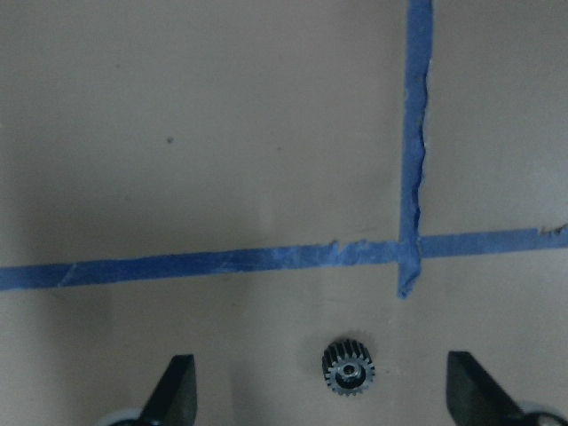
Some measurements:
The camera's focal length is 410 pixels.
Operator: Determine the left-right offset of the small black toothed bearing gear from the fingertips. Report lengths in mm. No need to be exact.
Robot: That's 14 millimeters right.
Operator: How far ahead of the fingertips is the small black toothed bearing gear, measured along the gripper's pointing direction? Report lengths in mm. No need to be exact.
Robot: That'd be 18 millimeters.
